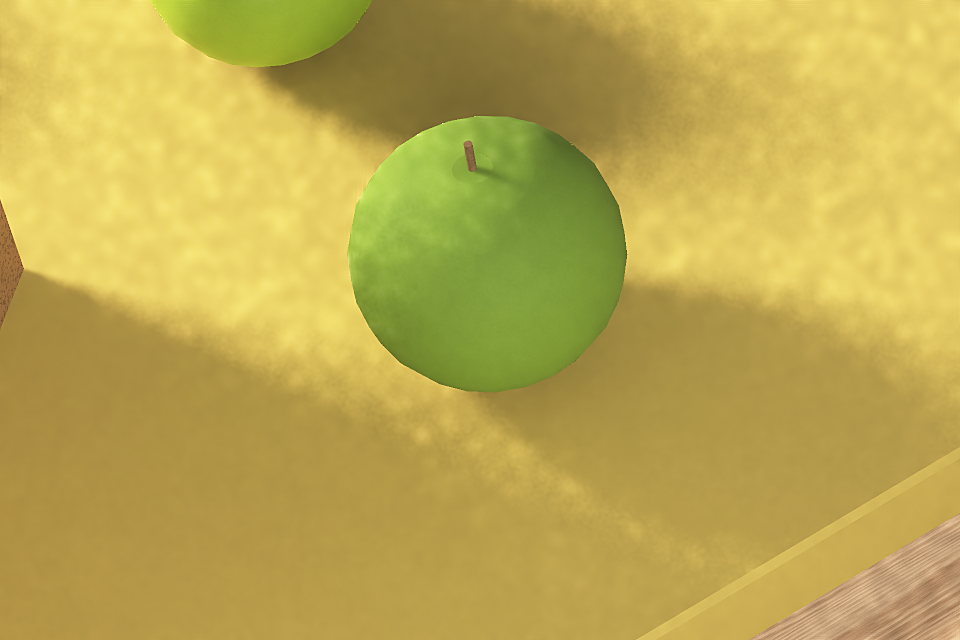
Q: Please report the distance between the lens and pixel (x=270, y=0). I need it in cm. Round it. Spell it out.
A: One hundred three centimetres.
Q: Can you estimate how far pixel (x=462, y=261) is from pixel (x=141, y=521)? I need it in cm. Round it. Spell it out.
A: Twelve centimetres.
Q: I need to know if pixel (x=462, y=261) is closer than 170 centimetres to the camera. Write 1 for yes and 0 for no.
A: 1
